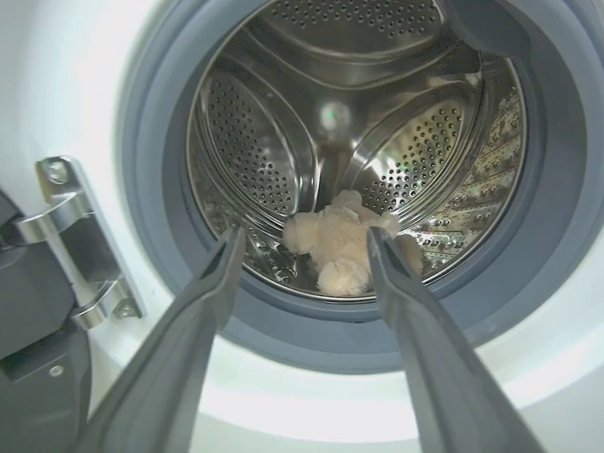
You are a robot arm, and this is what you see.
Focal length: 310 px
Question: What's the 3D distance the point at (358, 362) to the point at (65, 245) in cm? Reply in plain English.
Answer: They're about 26.6 cm apart.

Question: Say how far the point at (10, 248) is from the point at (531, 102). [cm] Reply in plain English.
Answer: Close to 37.6 cm.

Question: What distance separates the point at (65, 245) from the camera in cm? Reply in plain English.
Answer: I'd estimate 23.3 cm.

